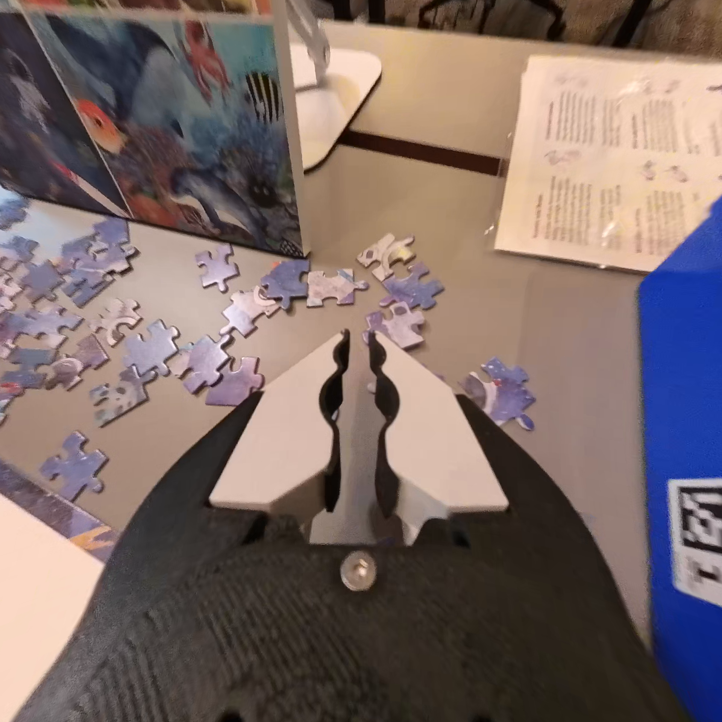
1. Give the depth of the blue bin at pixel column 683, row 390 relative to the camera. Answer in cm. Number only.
13.0
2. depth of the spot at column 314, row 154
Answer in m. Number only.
0.248
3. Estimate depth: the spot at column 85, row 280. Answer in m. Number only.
0.226
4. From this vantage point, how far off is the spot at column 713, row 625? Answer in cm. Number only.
10.0
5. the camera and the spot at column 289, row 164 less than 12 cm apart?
no
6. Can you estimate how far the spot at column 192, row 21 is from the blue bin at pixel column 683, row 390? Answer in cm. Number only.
27.0
